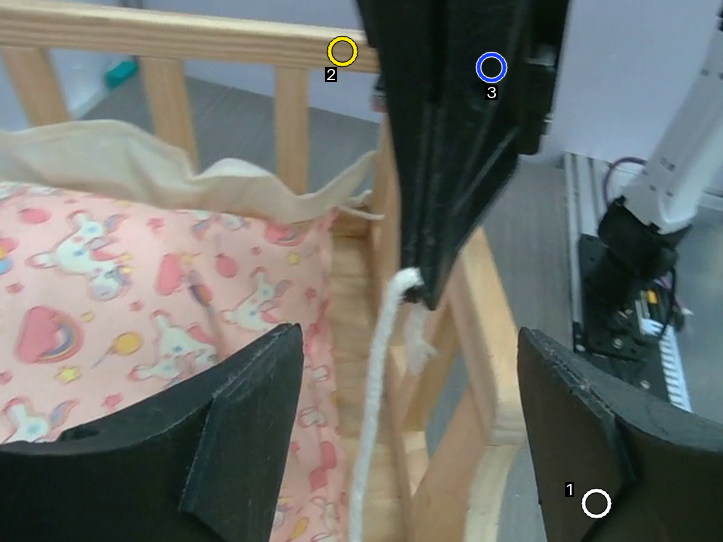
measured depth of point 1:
3.0 in
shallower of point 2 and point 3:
Point 3
